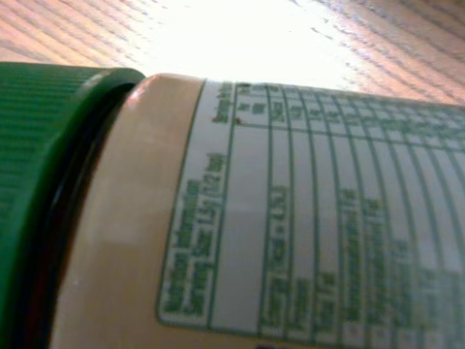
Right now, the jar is 5.2 cm from the gripper tips.
